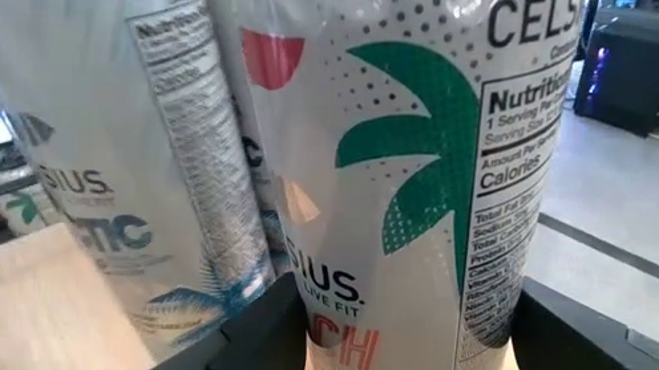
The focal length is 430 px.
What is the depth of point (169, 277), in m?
0.133
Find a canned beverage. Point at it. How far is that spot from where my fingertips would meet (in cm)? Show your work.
Where the fingertips would meet: pixel (419, 290), depth ≈ 10.9 cm
Canned beverage: pixel (91, 51), depth ≈ 9.3 cm
Forward = object depth - fingertip depth = 9.3 - 10.9 = -1.6 cm
Right of the fingertips ≈ -7.3 cm
Down from the fingertips ≈ -5.5 cm
Distance = sqrt(forward^2 + right^2 + down^2) = sqrt((-1.6)^2 + (-7.3)^2 + (-5.5)^2) = 9.3 cm
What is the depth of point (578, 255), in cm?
163.8
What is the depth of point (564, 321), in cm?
7.8
